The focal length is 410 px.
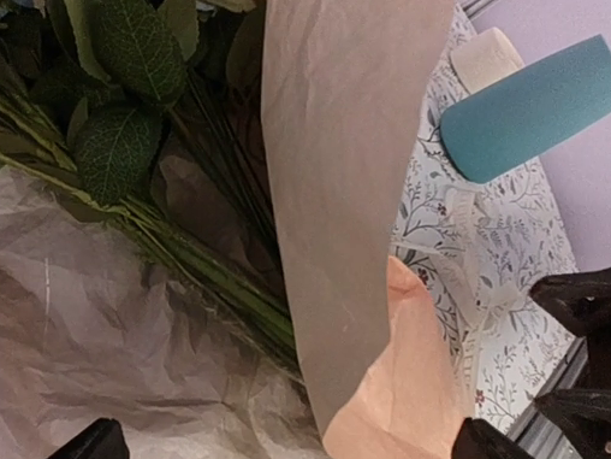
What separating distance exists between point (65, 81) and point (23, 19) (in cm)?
4.3

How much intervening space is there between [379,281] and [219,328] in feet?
0.431

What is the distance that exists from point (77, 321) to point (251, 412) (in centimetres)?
10.1

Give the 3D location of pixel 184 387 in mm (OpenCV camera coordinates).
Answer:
(-59, 77, 185)

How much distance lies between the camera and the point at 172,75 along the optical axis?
0.448ft

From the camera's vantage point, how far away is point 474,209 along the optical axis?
435 mm

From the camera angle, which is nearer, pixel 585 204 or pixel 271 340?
pixel 271 340

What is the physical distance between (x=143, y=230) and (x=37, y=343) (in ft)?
0.241

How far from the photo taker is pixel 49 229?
171 mm

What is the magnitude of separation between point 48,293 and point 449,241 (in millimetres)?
335

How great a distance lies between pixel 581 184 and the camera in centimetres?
66.8

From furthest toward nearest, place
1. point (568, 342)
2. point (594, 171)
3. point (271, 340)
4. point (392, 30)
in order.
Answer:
point (594, 171), point (568, 342), point (271, 340), point (392, 30)

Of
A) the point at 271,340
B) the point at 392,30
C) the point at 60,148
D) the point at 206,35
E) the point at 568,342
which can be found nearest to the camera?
the point at 392,30

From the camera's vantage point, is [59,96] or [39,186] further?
[39,186]

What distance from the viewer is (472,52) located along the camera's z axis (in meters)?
0.529

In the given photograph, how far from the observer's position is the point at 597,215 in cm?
65.0

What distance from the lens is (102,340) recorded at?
0.171 metres

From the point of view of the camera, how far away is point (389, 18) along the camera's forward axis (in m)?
0.085

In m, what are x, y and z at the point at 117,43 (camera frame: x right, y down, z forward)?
(-0.065, -0.065, 0.123)

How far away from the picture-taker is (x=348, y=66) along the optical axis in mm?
96

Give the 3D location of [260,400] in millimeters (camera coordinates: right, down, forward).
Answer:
(-24, 91, 205)

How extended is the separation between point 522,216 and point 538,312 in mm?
139

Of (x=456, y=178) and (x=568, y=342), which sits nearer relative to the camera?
(x=456, y=178)
